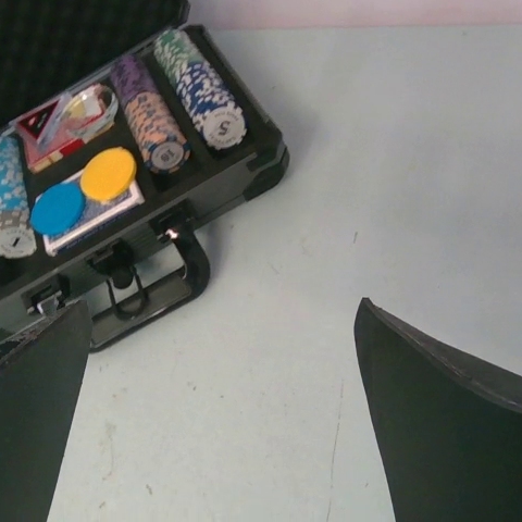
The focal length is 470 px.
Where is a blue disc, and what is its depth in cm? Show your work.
Pixel: (60, 203)
Edges: (37, 230), (79, 188)
Span in pixels = sqrt((79 - 37)**2 + (230 - 188)**2) = 59 px
Real span ~ 4.9 cm
Distance = focal length * real span / span in pixels = 470 * 4.9 / 59 = 39.0 cm
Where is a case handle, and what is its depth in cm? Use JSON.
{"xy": [182, 285], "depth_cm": 36.8}
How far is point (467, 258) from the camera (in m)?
0.322
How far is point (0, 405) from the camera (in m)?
0.089
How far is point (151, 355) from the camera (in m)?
0.371
